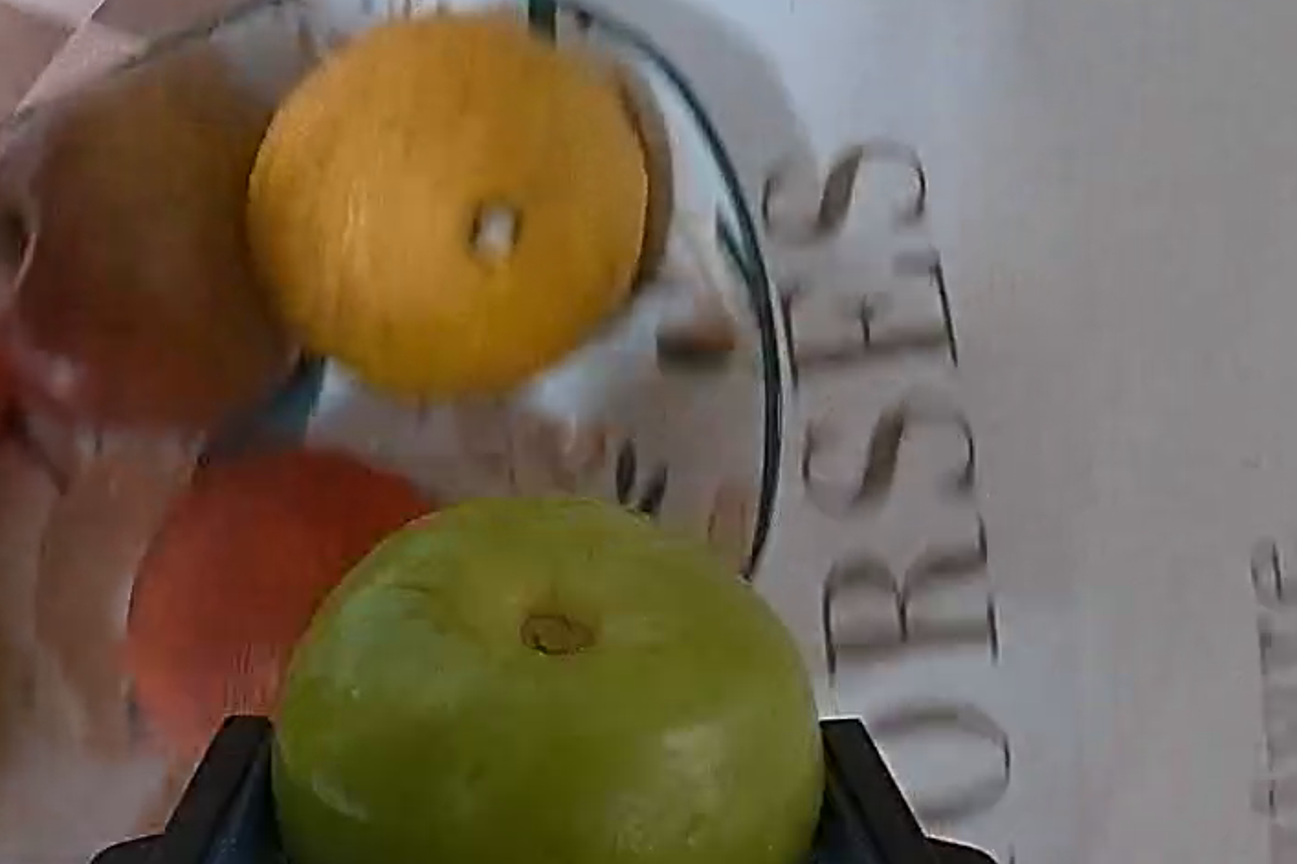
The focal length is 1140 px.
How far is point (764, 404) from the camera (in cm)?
15.5
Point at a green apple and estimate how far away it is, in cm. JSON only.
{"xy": [542, 742], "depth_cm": 8.7}
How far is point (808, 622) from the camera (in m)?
0.179
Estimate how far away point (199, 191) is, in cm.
16.8
